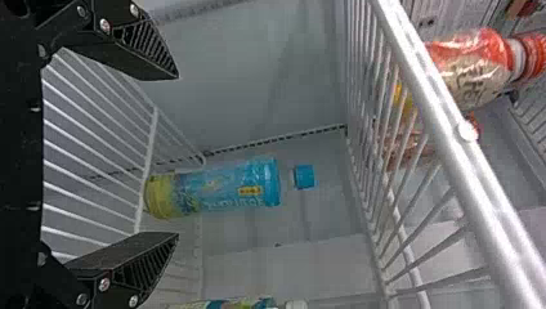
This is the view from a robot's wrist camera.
The upright blue bottle located at <232, 188> has a depth from the camera of 32.8 cm.
The distance from the spot at <53, 183> to the upright blue bottle located at <232, 188> is 50.0 cm.
The spot at <480, 294> has a depth from the camera of 38.6 cm.
In camera coordinates, the spot at <53, 183> has a depth of 59.1 cm.
In the real scene, the spot at <480, 294> and the spot at <532, 129> are separated by 27.2 cm, point to point.
